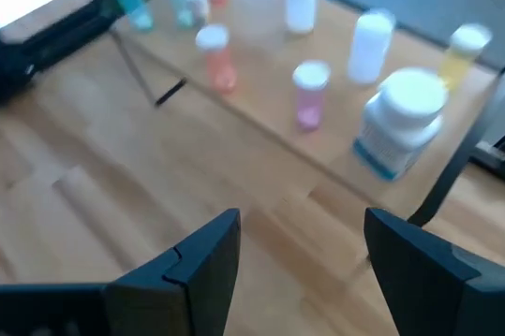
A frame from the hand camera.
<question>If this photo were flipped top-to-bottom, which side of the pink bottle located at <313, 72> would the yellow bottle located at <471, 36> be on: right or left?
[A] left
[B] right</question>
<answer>B</answer>
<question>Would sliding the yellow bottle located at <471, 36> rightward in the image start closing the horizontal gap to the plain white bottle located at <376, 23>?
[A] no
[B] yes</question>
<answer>A</answer>
